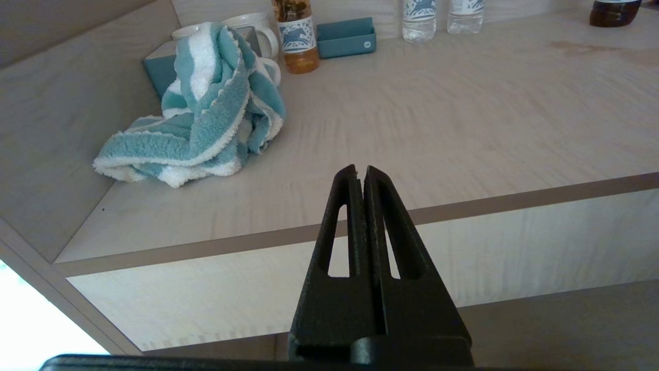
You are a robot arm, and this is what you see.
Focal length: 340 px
I'd like the distance from the camera to the cloth @ column 201, row 116.
a: 20 cm
b: 33 cm
Answer:
b
Which has the larger depth value, pixel column 469, row 235 or the tabletop @ column 463, row 118?
a: pixel column 469, row 235
b: the tabletop @ column 463, row 118
Answer:
b
Tell me the distance between the camera and pixel column 93, row 52.
a: 9 cm
b: 40 cm
c: 19 cm
d: 86 cm
Answer:
b
What is the depth value of pixel column 531, row 231?
a: 11 cm
b: 19 cm
c: 7 cm
d: 31 cm
Answer:
d
distance from camera to pixel column 283, row 138?
a: 43 cm
b: 26 cm
Answer:
a
